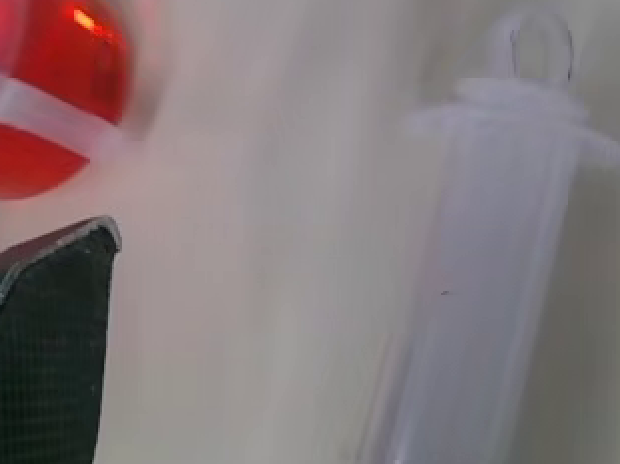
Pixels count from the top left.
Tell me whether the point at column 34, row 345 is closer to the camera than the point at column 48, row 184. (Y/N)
Y

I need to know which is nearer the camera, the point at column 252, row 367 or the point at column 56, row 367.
The point at column 56, row 367

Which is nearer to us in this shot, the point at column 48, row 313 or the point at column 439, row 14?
The point at column 48, row 313

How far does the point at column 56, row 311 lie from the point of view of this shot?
3.3 inches

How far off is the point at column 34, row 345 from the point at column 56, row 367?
0.2 inches

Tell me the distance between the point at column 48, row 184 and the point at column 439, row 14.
4.8 inches

